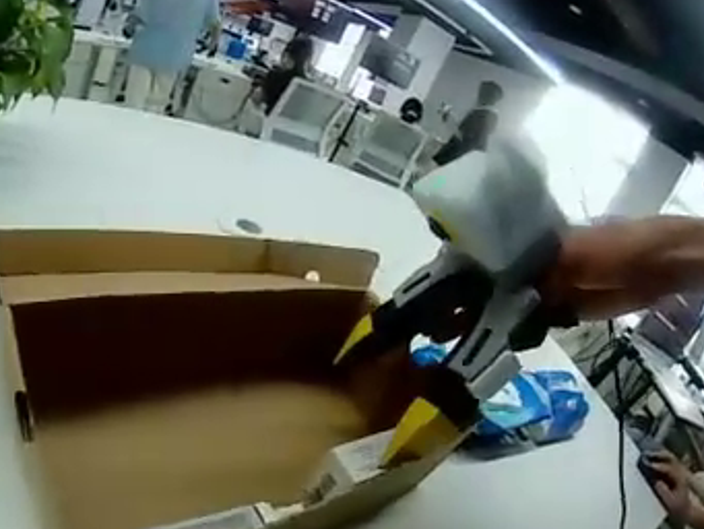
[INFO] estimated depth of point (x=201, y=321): 28cm.
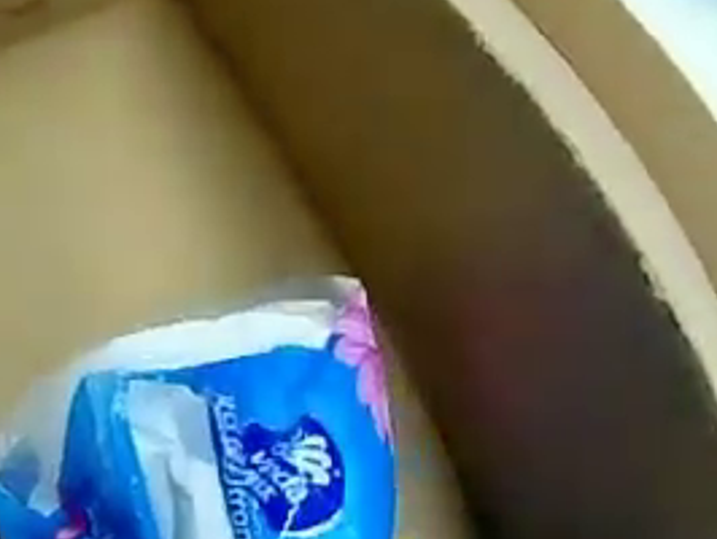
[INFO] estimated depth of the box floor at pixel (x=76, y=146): 16cm.
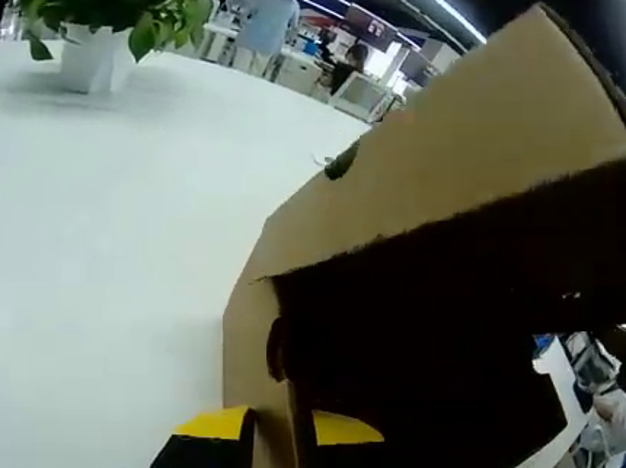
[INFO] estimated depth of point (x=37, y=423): 9cm.
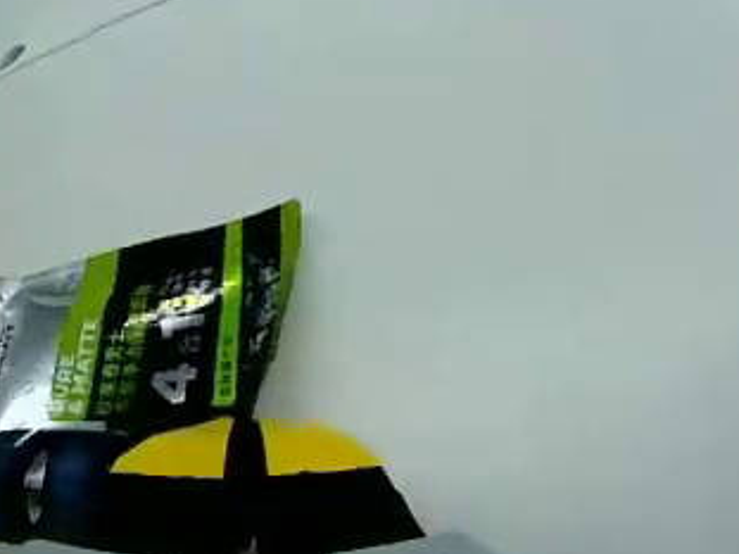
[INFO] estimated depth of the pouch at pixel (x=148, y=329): 15cm.
